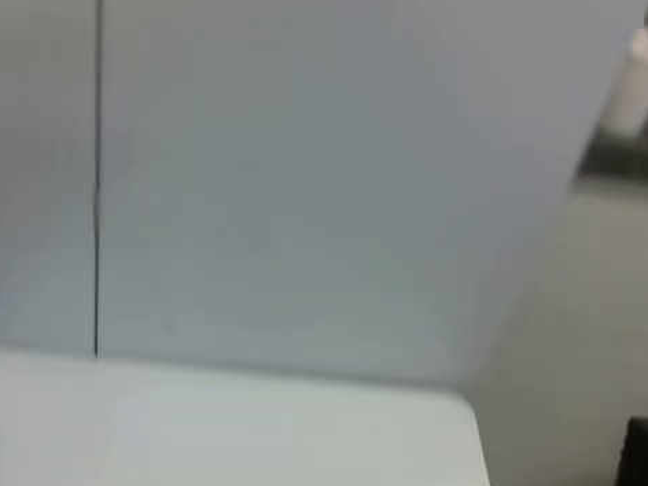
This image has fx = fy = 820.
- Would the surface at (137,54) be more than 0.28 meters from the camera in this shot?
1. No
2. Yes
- 2
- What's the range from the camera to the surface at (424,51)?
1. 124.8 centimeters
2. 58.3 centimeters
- 2
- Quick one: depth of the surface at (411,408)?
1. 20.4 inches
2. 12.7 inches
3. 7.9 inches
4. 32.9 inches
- 4
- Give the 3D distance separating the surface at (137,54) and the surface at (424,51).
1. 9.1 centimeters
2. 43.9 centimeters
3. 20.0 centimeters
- 3
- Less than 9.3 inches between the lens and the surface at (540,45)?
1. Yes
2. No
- 2
